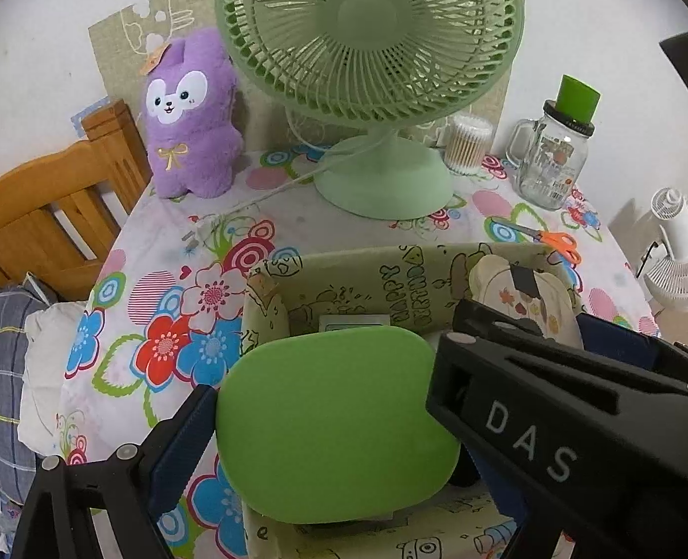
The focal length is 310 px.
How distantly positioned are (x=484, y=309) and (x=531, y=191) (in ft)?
1.114

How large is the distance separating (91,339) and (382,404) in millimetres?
305

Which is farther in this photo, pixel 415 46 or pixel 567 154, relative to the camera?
pixel 567 154

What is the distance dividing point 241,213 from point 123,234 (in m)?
0.171

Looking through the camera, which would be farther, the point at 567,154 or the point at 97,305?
the point at 567,154

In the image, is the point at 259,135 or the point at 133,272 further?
the point at 259,135

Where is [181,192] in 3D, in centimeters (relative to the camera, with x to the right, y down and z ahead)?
(-21.2, -11.9, 35.4)

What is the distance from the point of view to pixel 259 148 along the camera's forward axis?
425mm

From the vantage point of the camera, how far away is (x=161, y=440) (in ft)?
0.224

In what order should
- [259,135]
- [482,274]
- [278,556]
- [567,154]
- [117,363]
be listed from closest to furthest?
[278,556]
[482,274]
[117,363]
[567,154]
[259,135]

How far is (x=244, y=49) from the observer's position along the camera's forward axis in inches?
6.94

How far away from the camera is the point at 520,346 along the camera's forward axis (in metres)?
0.068

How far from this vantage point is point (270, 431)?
0.318 feet

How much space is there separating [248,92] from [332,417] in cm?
41.9

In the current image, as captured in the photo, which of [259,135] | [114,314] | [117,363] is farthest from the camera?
[259,135]

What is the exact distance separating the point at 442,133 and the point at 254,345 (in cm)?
39.4

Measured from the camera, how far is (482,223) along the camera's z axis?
0.327 meters

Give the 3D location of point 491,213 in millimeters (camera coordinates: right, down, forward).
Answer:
(179, -83, 339)

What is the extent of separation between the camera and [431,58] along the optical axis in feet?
0.519

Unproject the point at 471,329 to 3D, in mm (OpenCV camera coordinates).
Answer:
(46, 17, 102)

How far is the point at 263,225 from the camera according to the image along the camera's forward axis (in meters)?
0.322

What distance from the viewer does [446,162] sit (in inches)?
15.60

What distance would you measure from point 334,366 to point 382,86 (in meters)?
0.186
